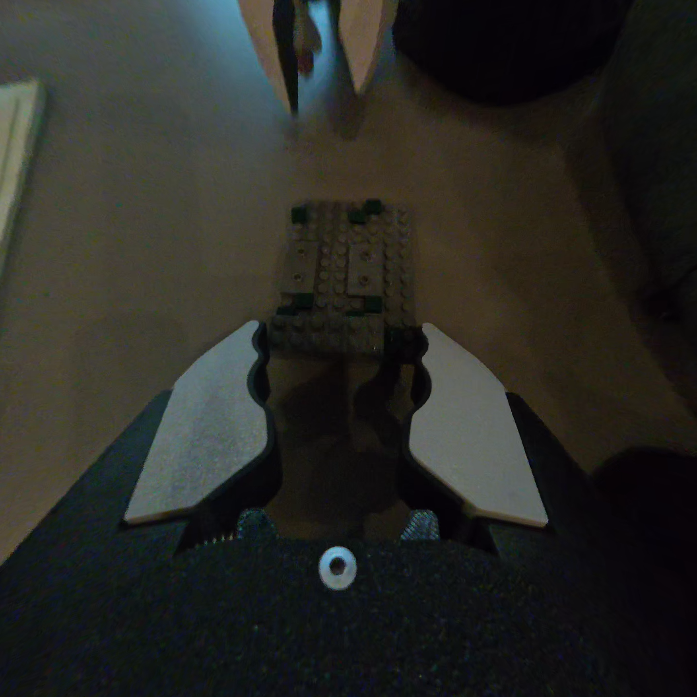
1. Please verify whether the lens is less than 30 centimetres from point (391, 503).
Yes
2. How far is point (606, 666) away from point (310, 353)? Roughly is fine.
~12 centimetres
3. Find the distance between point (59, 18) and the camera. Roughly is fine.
~23 centimetres
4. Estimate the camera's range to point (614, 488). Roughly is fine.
~14 centimetres
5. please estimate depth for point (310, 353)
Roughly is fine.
~15 centimetres
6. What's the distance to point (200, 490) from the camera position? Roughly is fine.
~6 centimetres
